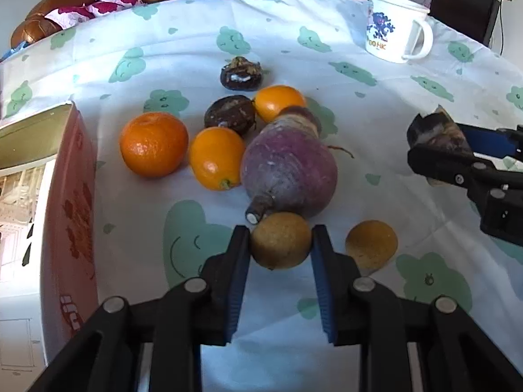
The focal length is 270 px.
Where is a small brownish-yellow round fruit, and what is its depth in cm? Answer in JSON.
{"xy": [281, 246], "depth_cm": 10.6}
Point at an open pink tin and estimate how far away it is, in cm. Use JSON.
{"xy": [69, 212], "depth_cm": 11.1}
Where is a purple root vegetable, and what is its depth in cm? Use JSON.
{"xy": [290, 167], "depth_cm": 12.6}
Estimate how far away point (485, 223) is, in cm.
8.9
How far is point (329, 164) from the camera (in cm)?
13.5
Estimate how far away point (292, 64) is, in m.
0.313
